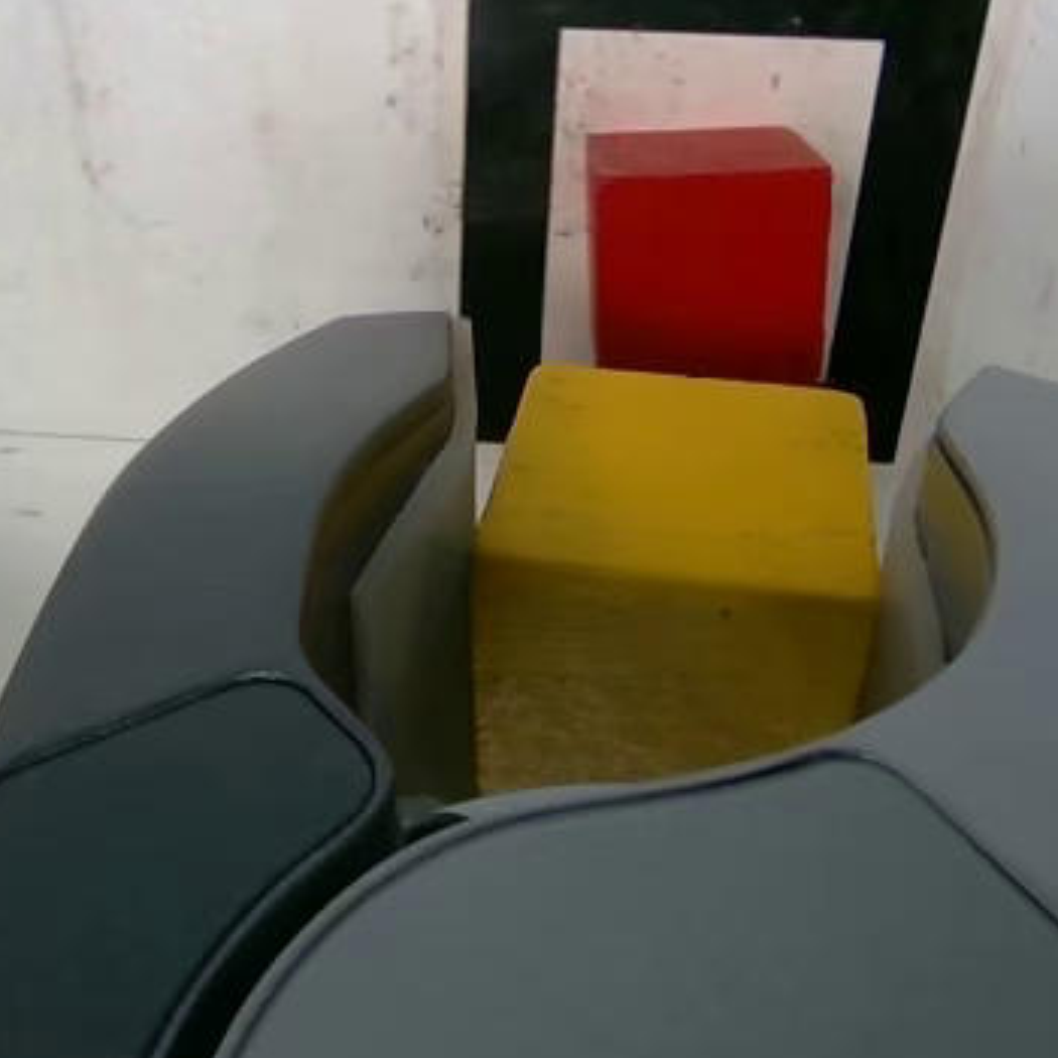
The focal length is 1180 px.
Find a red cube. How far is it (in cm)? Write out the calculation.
Position in the image: (708, 219)
Edge pixels: (593, 255), (826, 255)
Size in the image = 826 - 593 = 233 px
Physical size: about 3.9 cm
Distance from the camera = focal length * physical size / size in the image = 1180 * 3.9 / 233 = 19.8 cm
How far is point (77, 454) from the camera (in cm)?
27.1
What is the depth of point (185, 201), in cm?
24.3
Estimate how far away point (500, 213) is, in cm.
24.0
